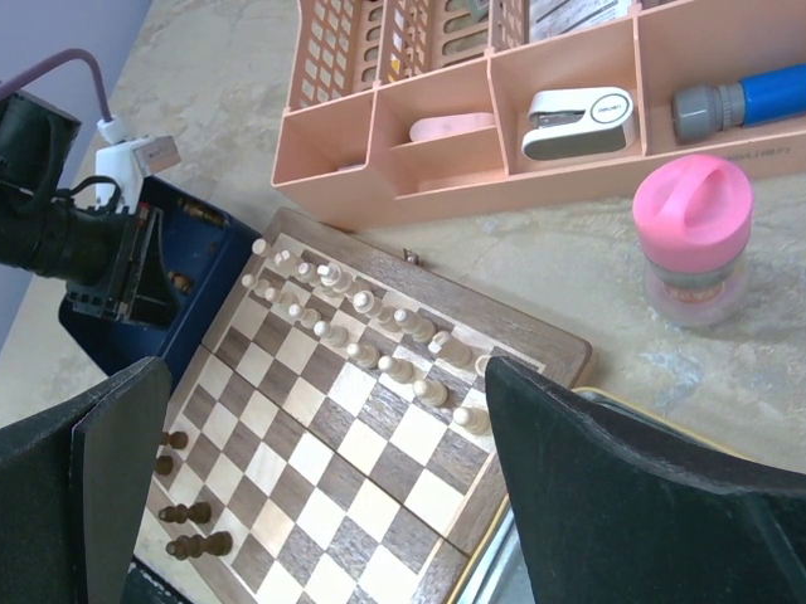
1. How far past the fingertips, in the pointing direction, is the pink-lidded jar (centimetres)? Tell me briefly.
Something like 8.3 cm.
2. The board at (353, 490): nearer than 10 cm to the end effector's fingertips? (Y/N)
N.
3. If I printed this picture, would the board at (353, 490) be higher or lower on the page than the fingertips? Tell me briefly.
The board at (353, 490) is lower in the picture.
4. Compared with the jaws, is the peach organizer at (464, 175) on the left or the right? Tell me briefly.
right
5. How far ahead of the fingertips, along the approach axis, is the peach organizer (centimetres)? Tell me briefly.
Approx. 24.9 cm.
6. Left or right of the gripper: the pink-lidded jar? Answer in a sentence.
For the pink-lidded jar, it's right.
